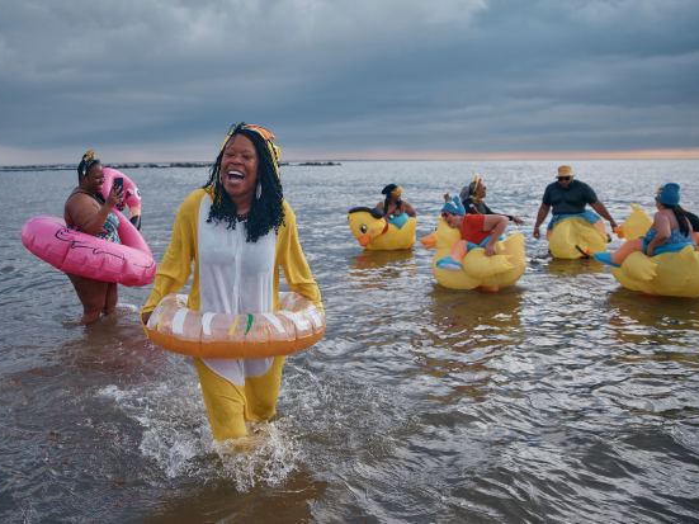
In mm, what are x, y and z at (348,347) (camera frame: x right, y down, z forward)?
(-17, 981, 6537)

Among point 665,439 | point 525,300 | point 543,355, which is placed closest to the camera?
point 665,439

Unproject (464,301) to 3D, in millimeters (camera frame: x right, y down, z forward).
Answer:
(1752, 598, 8655)

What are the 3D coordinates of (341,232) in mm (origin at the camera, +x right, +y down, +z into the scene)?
(-255, -958, 18563)

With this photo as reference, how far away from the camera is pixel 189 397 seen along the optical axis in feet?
16.8

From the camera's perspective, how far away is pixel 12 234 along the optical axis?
19.9m

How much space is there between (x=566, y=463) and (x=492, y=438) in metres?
0.56

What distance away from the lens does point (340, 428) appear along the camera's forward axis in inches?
175

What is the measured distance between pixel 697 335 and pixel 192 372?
18.8ft

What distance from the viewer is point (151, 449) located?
4.13 m

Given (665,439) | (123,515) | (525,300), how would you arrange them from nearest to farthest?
(123,515), (665,439), (525,300)

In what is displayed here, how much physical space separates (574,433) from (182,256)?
3.18 metres

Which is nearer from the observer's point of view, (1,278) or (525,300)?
(525,300)

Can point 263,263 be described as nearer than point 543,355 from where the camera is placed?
Yes

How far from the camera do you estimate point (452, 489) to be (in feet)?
11.9

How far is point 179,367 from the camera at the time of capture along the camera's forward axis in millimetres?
5944

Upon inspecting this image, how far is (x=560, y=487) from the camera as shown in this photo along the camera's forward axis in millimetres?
3647

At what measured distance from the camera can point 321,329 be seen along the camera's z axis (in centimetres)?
367

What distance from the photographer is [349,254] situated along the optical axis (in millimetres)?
13638

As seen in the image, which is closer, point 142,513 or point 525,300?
point 142,513

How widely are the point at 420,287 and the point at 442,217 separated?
1.24 metres

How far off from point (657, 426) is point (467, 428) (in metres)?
1.45

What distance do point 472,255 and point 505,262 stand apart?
1.63 feet
